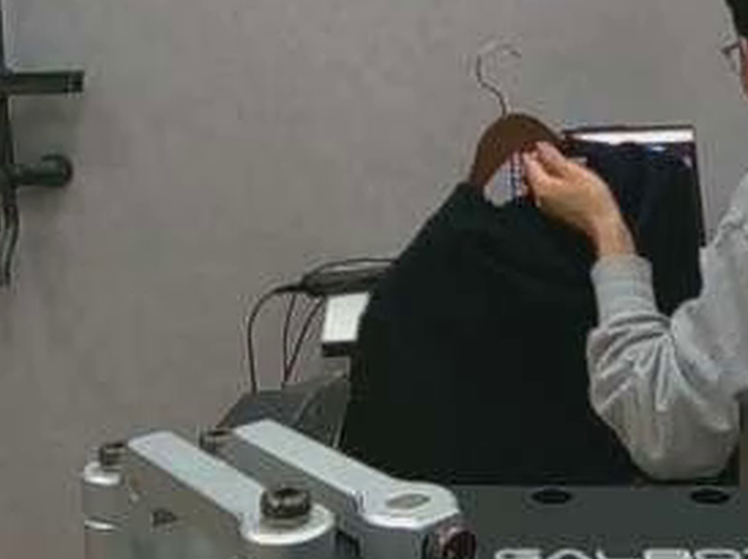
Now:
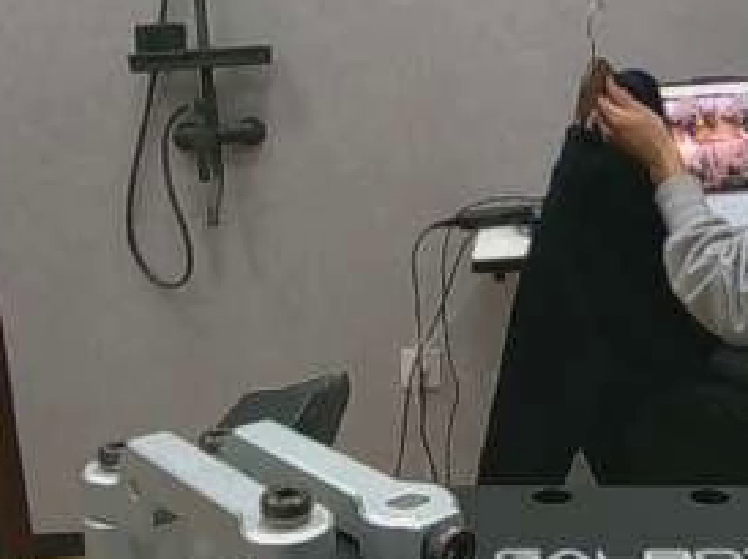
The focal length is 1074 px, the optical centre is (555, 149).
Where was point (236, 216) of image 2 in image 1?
[31, 274]
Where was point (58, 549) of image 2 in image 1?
out of view
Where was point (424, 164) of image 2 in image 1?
[264, 215]
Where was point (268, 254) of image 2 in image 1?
[71, 318]
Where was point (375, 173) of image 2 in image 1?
[205, 223]
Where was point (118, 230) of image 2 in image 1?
out of view
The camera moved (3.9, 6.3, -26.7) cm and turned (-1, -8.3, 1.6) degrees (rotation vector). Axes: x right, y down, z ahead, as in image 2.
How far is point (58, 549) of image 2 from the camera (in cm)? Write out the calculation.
Match in image 1: out of view, so can't triangulate
Depth by eye ≈ 234.6 cm
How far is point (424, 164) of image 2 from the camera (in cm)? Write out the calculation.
Match in image 1: (264, 215)
Lens distortion: small
With the camera's turn undone = (264, 215) rotated by (1, 8.3, -1.6) degrees = (428, 200)
Shift in y = 200 - 164 = 36 px
Pixels from centre = 200 - 149 = 51 px
Depth = (focal length * move down - pixels from centre * move ahead) / shift = (1074 * 6.3 - 51 * (-26.7)) / 36 = (6766.2 - (-1361.7)) / 36 = 8127.9 / 36 = 225.8 cm
